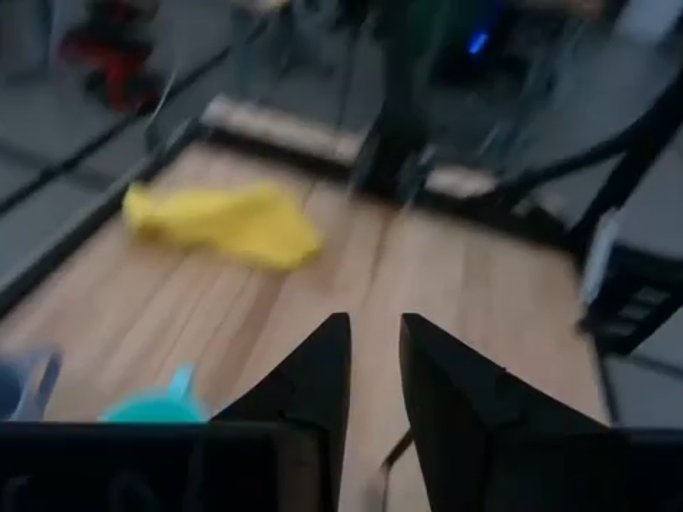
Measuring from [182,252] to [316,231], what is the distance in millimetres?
209

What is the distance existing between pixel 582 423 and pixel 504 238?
82.0 cm

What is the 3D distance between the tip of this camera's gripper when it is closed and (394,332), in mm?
523

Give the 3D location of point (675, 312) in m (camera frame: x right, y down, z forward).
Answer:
(0.611, 0.103, 0.839)

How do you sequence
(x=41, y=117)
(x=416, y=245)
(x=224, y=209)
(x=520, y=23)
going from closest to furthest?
1. (x=224, y=209)
2. (x=416, y=245)
3. (x=41, y=117)
4. (x=520, y=23)

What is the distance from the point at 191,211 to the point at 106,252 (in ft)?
0.411

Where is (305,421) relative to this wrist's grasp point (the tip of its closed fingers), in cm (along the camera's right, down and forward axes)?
(-1.4, 0.1, -5.0)

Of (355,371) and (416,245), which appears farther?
(416,245)

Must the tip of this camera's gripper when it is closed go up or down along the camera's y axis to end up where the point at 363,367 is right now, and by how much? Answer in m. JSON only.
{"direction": "down", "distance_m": 0.119}

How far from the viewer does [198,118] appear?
2.933 ft

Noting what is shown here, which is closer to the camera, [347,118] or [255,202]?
[255,202]

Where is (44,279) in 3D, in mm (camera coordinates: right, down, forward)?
(-368, 29, 564)

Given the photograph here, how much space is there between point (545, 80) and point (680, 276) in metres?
2.036

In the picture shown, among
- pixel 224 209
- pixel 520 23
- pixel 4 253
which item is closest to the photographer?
pixel 224 209

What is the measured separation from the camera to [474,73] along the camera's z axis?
9.323 feet

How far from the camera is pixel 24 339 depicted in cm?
50.0

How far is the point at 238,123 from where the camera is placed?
92.1cm

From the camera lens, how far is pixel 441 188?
88.3cm

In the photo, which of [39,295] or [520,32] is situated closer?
[39,295]

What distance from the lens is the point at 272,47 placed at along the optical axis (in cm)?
327.3

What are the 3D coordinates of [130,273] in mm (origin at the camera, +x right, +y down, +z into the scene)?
(-277, 23, 599)

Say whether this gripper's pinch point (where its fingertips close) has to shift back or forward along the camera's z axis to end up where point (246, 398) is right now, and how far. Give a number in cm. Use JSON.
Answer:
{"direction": "back", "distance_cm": 4.3}

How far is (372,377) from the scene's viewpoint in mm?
567

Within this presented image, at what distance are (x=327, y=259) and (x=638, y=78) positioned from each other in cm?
433.9

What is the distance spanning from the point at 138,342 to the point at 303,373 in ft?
1.691

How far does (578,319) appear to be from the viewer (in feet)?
2.343

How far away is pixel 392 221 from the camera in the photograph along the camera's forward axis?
804 mm
